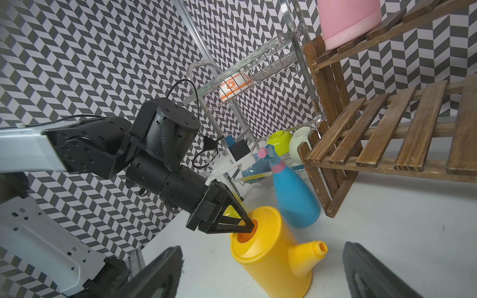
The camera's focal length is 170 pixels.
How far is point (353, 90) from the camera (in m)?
0.526
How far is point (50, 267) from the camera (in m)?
0.326
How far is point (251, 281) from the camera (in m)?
0.315
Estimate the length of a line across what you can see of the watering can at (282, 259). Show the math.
Real size ≈ 12.4 cm
Edges: (244, 233), (311, 279)
Size in the image = √((311 − 244)² + (279 − 233)²) = 81 px
